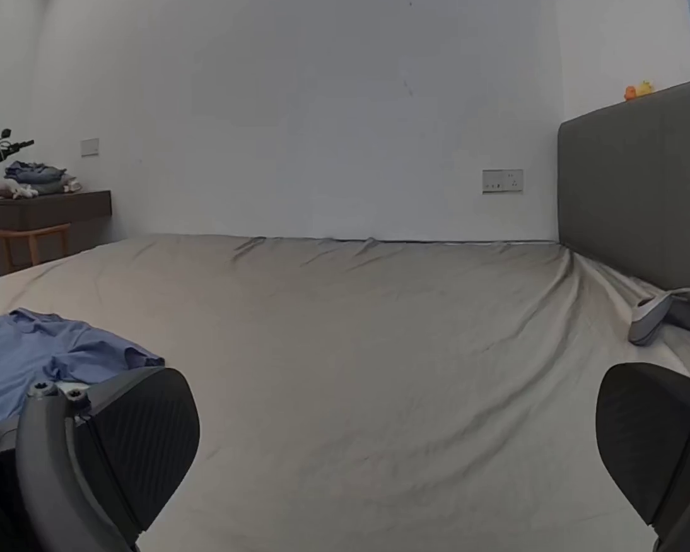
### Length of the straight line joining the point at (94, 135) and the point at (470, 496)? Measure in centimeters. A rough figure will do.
226 cm

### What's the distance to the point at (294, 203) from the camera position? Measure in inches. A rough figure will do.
60 in

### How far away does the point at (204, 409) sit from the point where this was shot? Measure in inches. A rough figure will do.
18 in

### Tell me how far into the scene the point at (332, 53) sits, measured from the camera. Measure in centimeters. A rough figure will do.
130 cm

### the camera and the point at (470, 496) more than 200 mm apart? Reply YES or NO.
YES

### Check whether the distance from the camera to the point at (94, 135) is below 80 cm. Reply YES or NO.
NO

